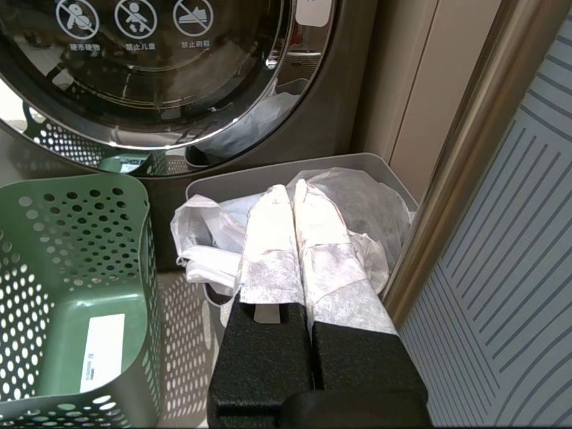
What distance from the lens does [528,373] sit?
30.7 cm

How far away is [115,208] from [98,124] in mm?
167

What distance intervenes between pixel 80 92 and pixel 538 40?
1.817ft

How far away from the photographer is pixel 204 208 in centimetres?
57.9

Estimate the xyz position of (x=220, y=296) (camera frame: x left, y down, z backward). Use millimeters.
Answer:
(90, 112, -548)

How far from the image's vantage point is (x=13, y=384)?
2.097 ft

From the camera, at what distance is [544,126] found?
269 millimetres

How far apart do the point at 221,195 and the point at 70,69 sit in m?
0.301

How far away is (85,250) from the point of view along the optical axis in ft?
2.484

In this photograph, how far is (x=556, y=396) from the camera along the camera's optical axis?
0.934 feet

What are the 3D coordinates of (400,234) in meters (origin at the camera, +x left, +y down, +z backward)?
(-0.173, 0.030, -0.628)

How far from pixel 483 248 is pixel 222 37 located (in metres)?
0.425

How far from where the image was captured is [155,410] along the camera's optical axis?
62.3 centimetres

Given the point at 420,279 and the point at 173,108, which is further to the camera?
the point at 173,108

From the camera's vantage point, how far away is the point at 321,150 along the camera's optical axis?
72.5 centimetres

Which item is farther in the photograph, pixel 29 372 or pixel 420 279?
pixel 29 372

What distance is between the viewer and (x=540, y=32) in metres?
0.248

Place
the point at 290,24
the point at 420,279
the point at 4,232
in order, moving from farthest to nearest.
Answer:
1. the point at 4,232
2. the point at 290,24
3. the point at 420,279

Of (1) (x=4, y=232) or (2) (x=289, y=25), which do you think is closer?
(2) (x=289, y=25)

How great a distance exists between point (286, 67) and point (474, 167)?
14.00 inches

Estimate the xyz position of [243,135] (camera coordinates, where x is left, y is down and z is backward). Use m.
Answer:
(0.069, -0.129, -0.650)

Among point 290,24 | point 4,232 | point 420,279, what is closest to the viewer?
point 420,279

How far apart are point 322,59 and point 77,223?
1.682ft
